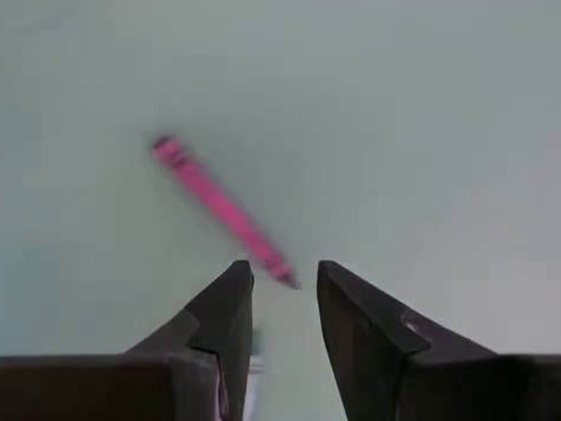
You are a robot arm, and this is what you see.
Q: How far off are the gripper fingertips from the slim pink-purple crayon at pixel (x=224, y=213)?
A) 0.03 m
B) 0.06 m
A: B)
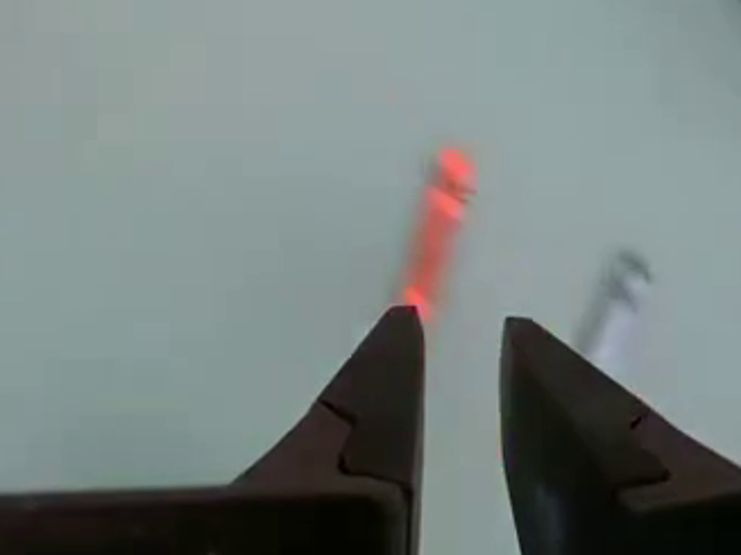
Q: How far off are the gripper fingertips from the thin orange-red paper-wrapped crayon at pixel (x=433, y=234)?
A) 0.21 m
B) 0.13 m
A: B)
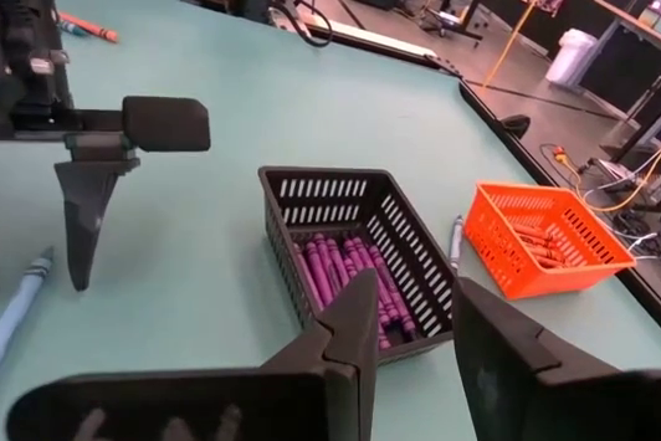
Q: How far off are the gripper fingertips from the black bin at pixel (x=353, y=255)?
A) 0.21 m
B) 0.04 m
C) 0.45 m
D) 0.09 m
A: A)
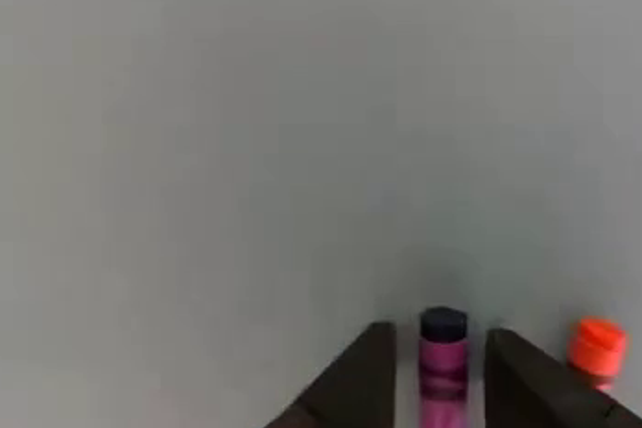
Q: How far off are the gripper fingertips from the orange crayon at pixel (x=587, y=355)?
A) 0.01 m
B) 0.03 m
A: B)
